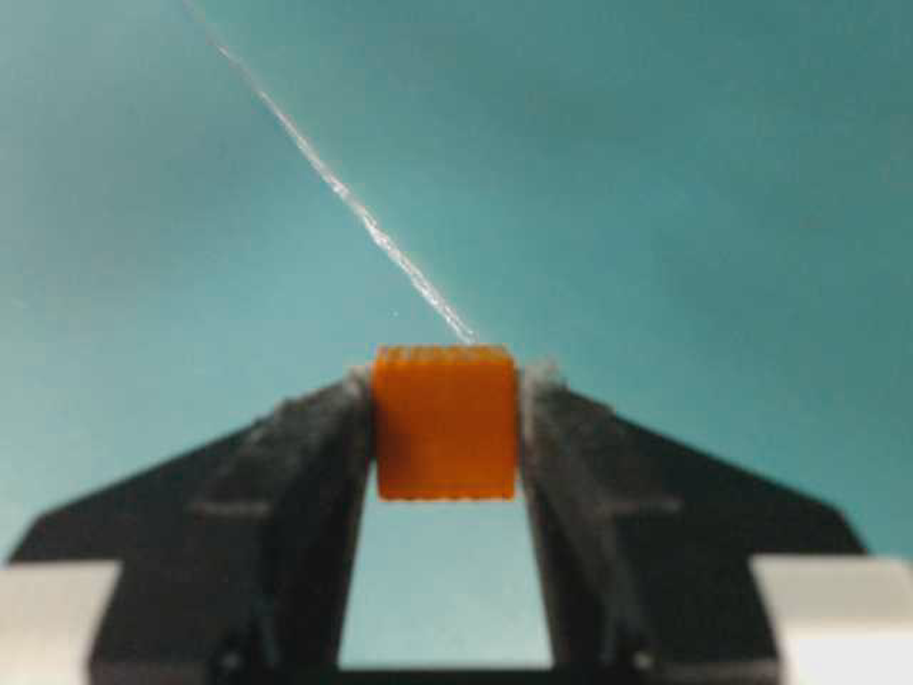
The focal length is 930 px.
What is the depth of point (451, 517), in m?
0.35
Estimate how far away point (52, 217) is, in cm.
35.9
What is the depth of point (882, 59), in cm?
38.1
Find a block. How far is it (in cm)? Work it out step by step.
Position in the image: (444, 421)
Edge pixels: (445, 347), (445, 501)
Span in pixels = 501 - 347 = 154 px
Real span ≈ 2.6 cm
Distance from the camera = focal length * real span / span in pixels = 930 * 2.6 / 154 = 15.7 cm
